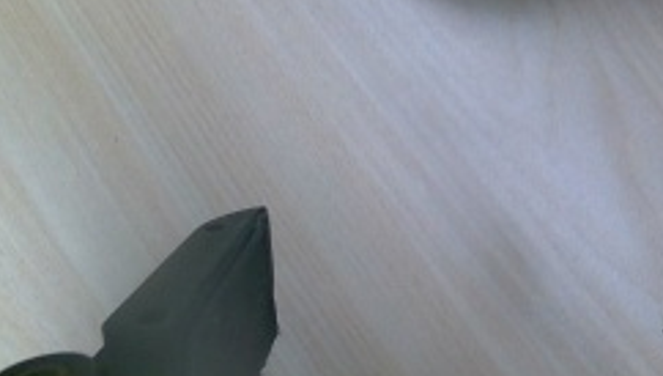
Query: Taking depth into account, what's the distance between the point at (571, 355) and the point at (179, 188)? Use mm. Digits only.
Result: 119
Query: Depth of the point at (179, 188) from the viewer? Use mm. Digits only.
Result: 173
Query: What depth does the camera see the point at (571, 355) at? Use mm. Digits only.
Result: 158
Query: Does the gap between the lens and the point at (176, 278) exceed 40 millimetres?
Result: yes
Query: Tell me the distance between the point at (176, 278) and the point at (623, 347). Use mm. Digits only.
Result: 131
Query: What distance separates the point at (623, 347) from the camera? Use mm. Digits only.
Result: 156
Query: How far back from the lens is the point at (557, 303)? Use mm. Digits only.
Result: 159
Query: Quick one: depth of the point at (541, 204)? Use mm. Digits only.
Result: 161
